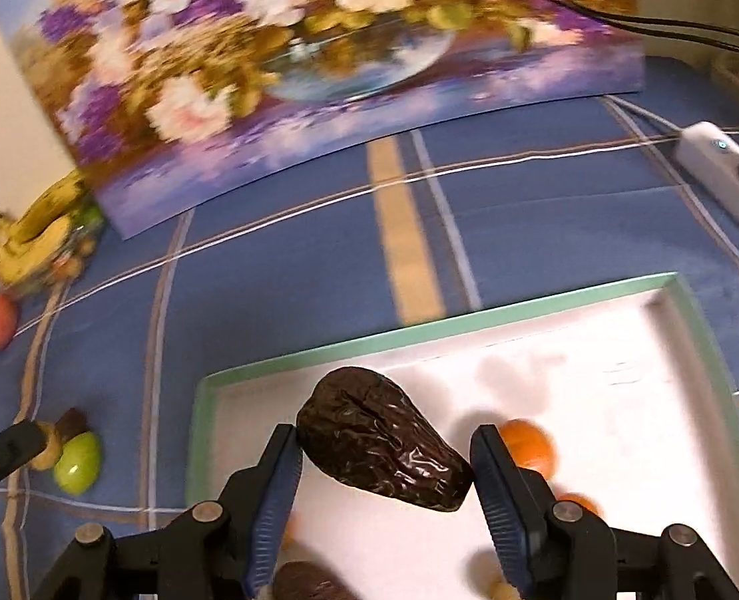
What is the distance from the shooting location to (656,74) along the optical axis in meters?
0.327

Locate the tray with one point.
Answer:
(642, 404)

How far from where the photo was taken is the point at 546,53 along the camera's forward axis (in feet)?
0.965

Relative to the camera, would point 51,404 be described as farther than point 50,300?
No

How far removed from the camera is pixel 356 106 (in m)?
0.332

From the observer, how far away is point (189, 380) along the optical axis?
26.7cm

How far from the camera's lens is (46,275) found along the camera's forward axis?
396 millimetres

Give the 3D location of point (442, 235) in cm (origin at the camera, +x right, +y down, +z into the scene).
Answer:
(4.8, -4.3, 26.6)

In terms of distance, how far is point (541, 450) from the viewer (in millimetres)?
156

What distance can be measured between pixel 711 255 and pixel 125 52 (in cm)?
49.0

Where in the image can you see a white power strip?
[736,181]

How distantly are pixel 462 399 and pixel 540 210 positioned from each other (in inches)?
5.63

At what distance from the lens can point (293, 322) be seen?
10.38 inches

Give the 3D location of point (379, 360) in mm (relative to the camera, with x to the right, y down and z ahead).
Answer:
(6, 34, 227)

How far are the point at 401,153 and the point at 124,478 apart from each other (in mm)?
341

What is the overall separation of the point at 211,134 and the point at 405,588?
1.246 feet

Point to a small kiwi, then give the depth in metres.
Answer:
[508,598], 0.130 metres

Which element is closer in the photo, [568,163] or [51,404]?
[568,163]

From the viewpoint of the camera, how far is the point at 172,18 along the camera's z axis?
255 millimetres

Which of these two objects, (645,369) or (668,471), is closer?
(668,471)

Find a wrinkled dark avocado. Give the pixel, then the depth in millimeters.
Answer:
(380, 451), 99 millimeters
